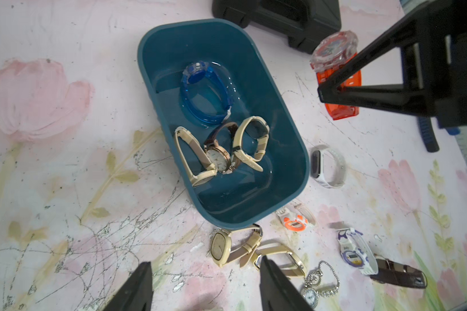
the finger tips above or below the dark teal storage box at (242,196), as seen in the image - below
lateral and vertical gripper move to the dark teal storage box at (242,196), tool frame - right by 2.0 inches, down by 3.0 inches
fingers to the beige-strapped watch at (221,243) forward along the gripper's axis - 4.2 inches
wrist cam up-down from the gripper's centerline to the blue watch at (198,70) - up by 3.0 inches
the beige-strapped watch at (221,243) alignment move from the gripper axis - right by 0.7 inches, down by 3.9 inches
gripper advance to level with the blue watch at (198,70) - 9.3 inches
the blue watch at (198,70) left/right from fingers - left by 0.5 inches
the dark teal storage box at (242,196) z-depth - 10.9 inches
